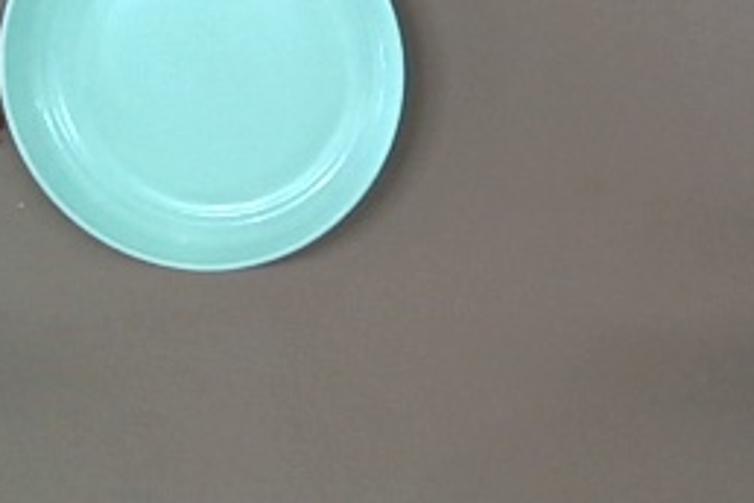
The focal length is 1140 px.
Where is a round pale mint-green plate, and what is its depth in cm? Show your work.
Pixel: (200, 59)
Endpoints: (1, 70), (401, 70)
Span in the image = 401 - 1 = 400 px
True span ≈ 19.7 cm
Depth = focal length · true span / span in the image = 1140 · 19.7 / 400 = 56.1 cm
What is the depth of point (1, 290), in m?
0.60
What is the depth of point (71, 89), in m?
0.57
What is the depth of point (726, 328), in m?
0.60
